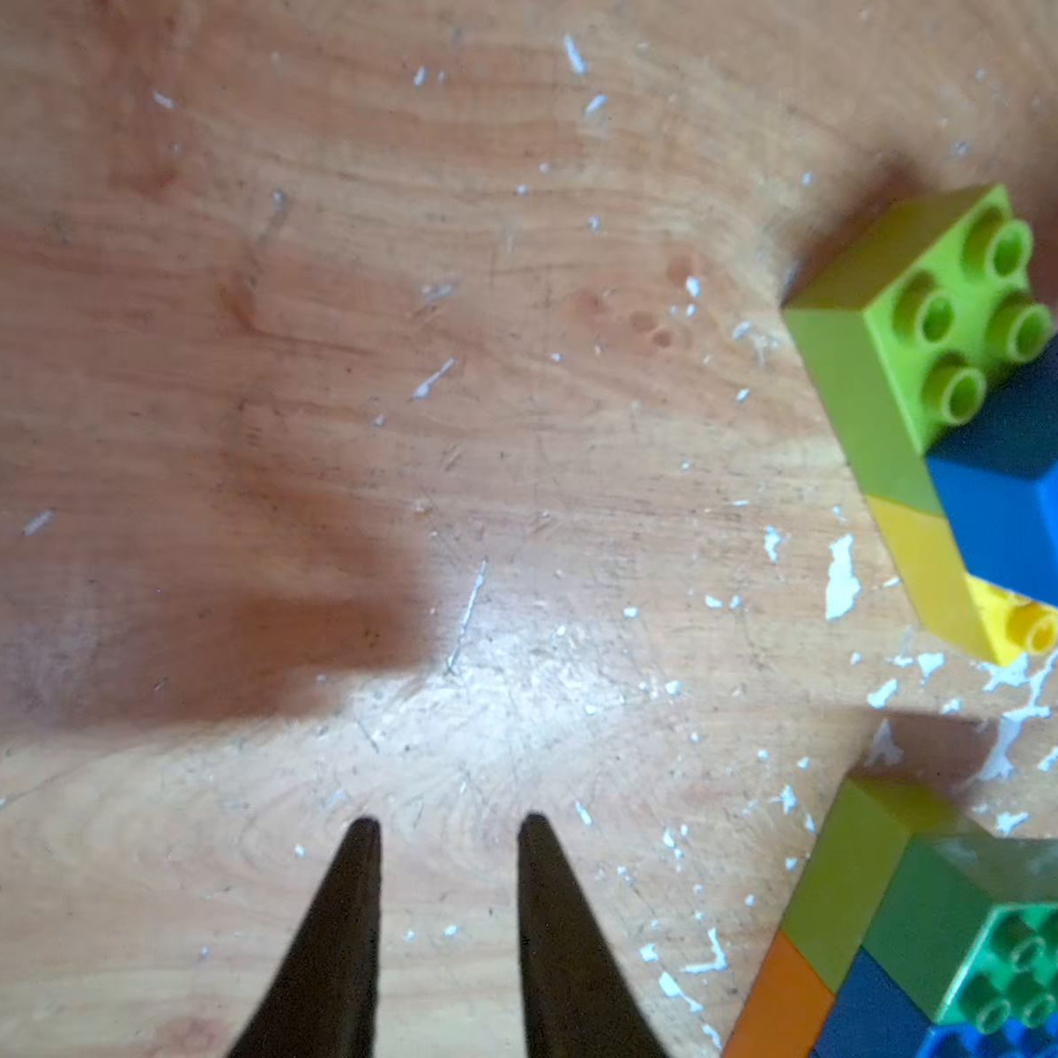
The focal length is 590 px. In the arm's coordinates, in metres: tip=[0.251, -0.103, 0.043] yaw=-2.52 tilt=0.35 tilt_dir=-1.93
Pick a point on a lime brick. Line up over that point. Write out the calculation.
Lime brick: at (918, 321)
Where the gripper would land: (407, 739)
Offset right in the picture ≈ 0.083 m
Offset up in the picture ≈ 0.076 m
Picture right, in the arm's axes = (cos(yaw), sin(yaw)) = (cos(-2.52), sin(-2.52)) = (-0.813, -0.582)
Picture up, in the arm's axes = (-sin(yaw), cos(yaw)) = (0.582, -0.813)
Move = offset right * picture right + offset up * picture up = 0.083 * (-0.813, -0.582) + 0.076 * (0.582, -0.813) = (-0.023, -0.110) m
Goal = tip + move = (0.251, -0.103) + (-0.023, -0.110) = (0.228, -0.213) m
Length of the move = sqrt((-0.023)^2 + (-0.110)^2) = 0.112 m
Lined up already (within 0.02 m)? 0.112 >= 0.02, so no
